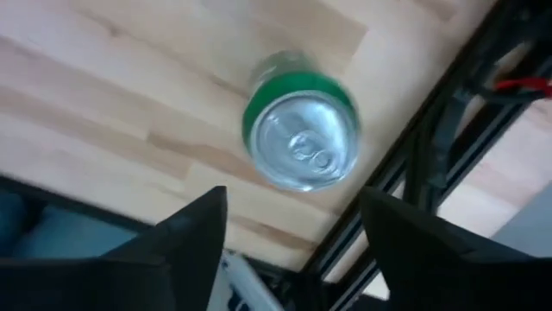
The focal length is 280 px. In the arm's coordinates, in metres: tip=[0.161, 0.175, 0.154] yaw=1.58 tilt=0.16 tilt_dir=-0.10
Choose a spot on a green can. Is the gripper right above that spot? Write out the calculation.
Green can: at (300, 130)
Spot straight below the gripper: (296, 155)
Error right in the image ~ 0.001 m
Error up in the image ~ 0.012 m
Image right, in the arm's axes = (cos(yaw), sin(yaw)) = (cos(1.58), sin(1.58)) = (-0.009, 1.000)
Image up, in the arm's axes = (-sin(yaw), cos(yaw)) = (-1.000, -0.009)
Move = error right * image right + error up * image up = 0.001 * (-0.009, 1.000) + 0.012 * (-1.000, -0.009) = (-0.012, 0.001) m
Goal = tip + move = (0.161, 0.175) + (-0.012, 0.001) = (0.149, 0.176) m
Length of the move = sqrt((-0.012)**2 + 0.001**2) = 0.012 m
Lined up (within 0.02 m)? 0.012 < 0.02, so yes
